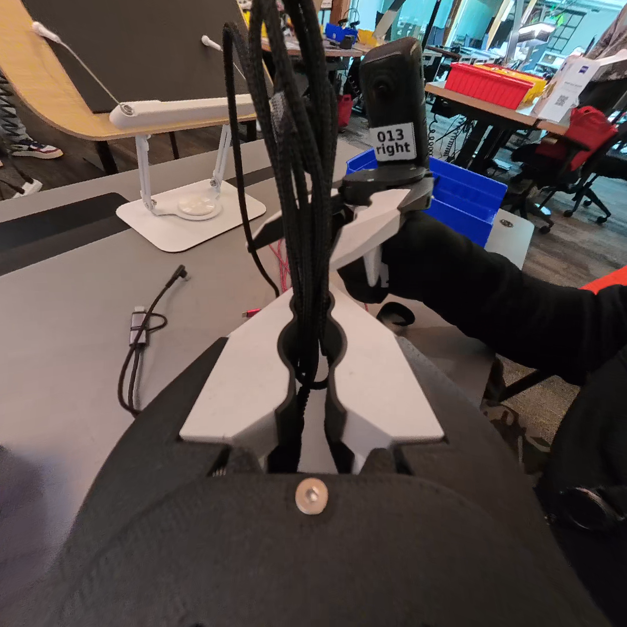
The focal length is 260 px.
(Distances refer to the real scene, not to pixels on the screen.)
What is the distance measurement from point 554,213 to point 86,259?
3.692 m

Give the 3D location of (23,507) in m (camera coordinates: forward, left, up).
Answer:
(0.207, 0.229, -0.153)

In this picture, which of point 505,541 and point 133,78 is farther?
point 133,78

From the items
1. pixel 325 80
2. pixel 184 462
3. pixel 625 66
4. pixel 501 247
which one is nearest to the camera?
pixel 184 462

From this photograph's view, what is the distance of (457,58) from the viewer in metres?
4.543

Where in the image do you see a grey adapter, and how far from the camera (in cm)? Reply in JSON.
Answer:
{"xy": [137, 327], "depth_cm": 31.2}

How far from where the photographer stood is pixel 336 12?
3399 millimetres

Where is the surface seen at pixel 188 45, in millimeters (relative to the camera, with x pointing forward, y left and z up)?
(355, 169, 362)

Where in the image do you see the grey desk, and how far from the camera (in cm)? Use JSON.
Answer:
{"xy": [68, 305], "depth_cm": 32.8}

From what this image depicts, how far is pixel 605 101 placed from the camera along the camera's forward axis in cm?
191.1

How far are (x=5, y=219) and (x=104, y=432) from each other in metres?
0.408

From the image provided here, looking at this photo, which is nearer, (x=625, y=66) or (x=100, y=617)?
(x=100, y=617)

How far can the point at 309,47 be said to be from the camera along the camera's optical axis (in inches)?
3.07

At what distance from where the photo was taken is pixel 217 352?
88 millimetres

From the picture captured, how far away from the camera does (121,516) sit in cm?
5.0

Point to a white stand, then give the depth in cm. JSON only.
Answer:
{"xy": [190, 217], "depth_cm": 46.6}

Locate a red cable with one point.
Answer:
[281, 268]

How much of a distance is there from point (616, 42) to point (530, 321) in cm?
207.7

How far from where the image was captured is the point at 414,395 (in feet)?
0.240

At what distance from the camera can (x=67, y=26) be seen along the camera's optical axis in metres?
0.275

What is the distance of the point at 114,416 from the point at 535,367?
48.3cm
